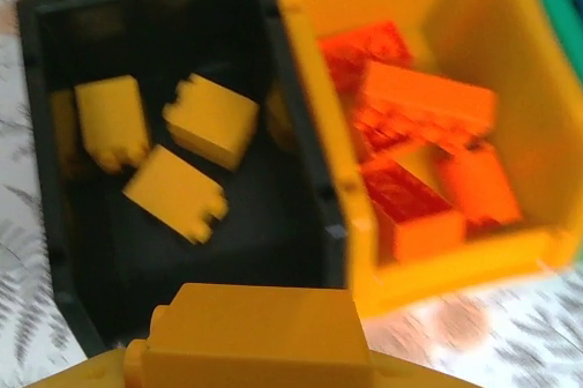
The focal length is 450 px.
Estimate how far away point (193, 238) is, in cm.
23.8
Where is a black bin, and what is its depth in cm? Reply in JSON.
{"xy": [207, 20], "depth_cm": 23.6}
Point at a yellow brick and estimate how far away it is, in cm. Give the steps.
Position in the image: (210, 120)
Edge pixels: (174, 104), (250, 139)
Apparent span = sqrt((250 - 174)**2 + (139 - 104)**2) = 84 px
Real span ~ 4.5 cm
Distance = focal length * real span / apparent span = 450 * 4.5 / 84 = 24.1 cm
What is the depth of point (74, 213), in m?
0.196
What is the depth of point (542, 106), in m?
0.210
